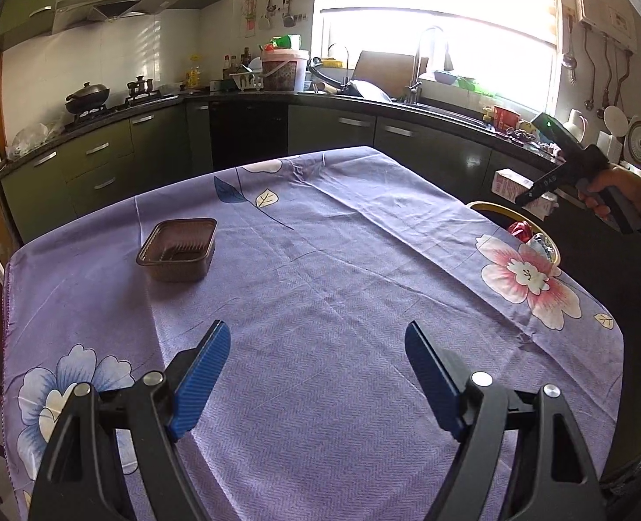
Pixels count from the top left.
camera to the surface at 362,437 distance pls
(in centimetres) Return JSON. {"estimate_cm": 12.7}
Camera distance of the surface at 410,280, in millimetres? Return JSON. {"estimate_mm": 234}
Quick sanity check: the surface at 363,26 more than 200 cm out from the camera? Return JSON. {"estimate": false}
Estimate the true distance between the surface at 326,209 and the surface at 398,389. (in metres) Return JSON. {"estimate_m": 0.226}
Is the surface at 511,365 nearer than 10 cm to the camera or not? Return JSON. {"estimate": false}
